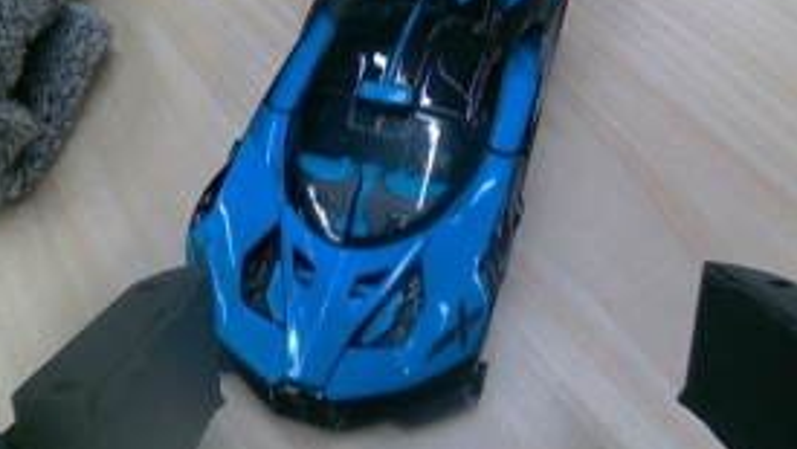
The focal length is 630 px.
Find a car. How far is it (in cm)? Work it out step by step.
Position in the image: (357, 215)
Edges: (250, 124), (519, 184)
Span in the image = √((519 − 250)² + (184 − 124)²) = 276 px
Physical span ≈ 6.3 cm
Distance from the camera = focal length × physical span ÷ span in the image = 630 × 6.3 ÷ 276 = 14.4 cm
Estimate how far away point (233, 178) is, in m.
0.136
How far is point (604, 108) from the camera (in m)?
0.175
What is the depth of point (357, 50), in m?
0.145
